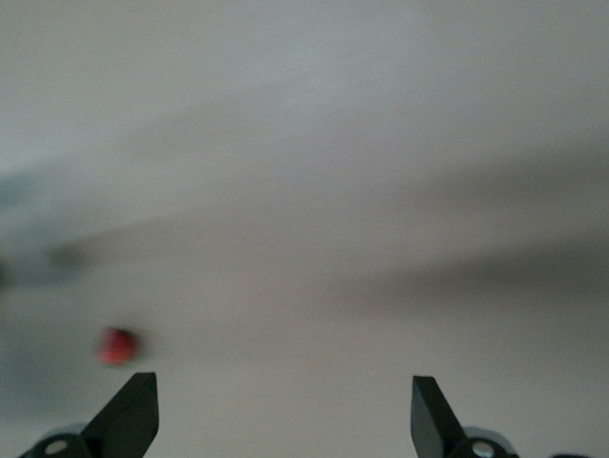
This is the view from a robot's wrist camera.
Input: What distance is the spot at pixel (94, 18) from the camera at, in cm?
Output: ~36.2 cm.
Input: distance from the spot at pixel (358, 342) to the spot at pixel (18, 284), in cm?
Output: ~36.4 cm.
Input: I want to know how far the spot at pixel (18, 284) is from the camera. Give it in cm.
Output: ~46.5 cm.
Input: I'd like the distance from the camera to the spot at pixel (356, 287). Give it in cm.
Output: ~35.2 cm.
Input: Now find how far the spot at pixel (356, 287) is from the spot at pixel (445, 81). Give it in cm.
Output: ~16.9 cm.
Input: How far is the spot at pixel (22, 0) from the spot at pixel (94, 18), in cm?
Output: ~7.4 cm.
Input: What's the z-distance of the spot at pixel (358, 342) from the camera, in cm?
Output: ~36.4 cm.
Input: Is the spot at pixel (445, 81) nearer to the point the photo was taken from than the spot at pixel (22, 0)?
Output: Yes.
